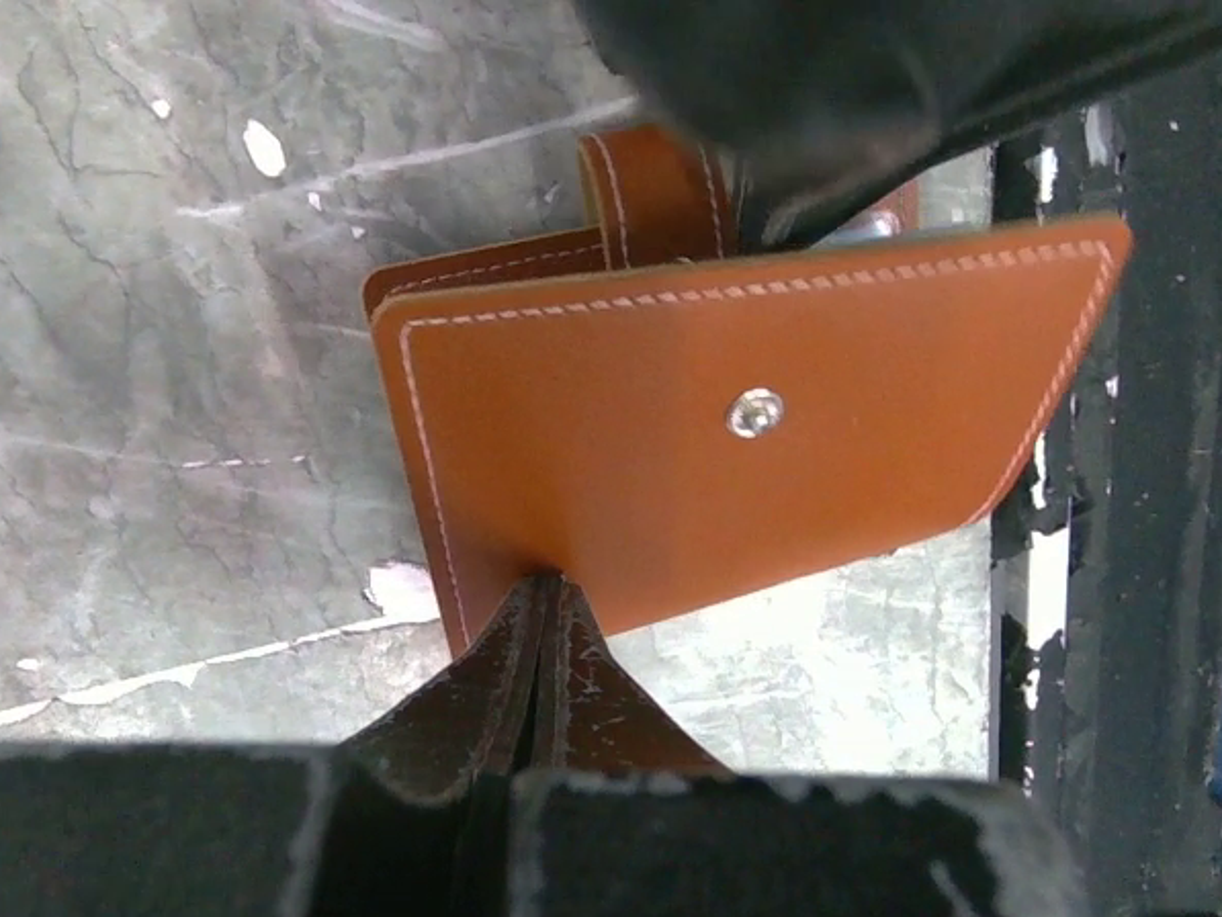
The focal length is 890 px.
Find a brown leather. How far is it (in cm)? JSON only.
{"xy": [570, 377], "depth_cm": 12.2}
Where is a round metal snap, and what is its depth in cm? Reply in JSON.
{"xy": [756, 410], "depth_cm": 13.3}
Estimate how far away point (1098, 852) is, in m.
0.238
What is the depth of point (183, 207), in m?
0.139
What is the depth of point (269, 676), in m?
0.164
